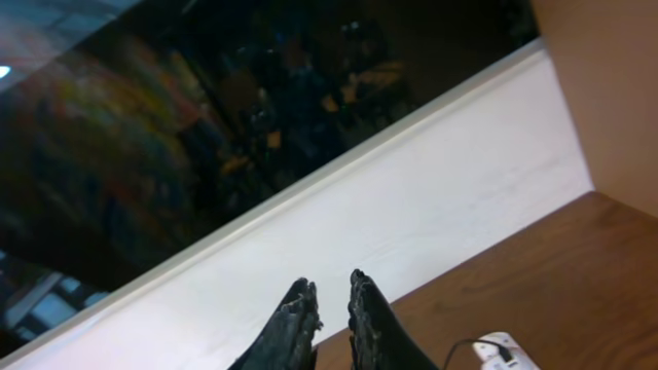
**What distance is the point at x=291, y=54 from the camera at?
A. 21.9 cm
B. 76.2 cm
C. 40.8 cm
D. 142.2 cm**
B

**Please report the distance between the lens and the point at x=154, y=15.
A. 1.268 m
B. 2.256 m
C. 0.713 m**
C

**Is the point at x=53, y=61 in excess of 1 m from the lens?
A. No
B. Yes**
A

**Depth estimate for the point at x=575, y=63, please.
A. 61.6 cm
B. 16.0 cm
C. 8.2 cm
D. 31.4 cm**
A

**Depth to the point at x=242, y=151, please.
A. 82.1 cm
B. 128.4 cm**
A

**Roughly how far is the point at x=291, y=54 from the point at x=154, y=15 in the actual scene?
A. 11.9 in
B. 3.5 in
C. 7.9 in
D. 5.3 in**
A

